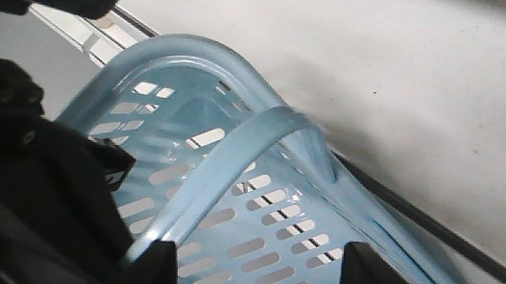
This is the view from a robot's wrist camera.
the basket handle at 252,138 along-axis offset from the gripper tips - 1.2 inches
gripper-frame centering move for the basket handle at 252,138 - left 0.1 inches, up 1.1 inches
